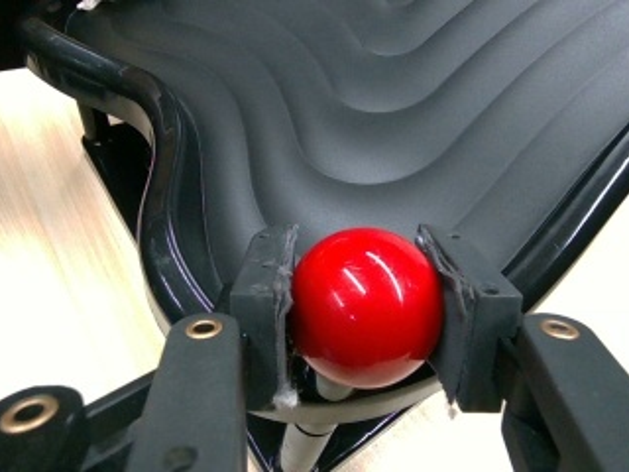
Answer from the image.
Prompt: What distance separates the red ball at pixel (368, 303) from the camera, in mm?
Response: The red ball at pixel (368, 303) sits about 79 mm away.

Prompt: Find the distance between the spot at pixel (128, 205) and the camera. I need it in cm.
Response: Its depth is about 27.3 cm.

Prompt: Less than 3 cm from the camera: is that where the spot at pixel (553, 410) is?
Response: no

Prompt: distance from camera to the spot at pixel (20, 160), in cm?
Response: Approximately 28.9 cm.

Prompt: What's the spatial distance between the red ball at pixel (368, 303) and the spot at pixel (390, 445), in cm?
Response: Around 15.2 cm, point to point.

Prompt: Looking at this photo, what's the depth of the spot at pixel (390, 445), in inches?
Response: Depth: 7.9 in.

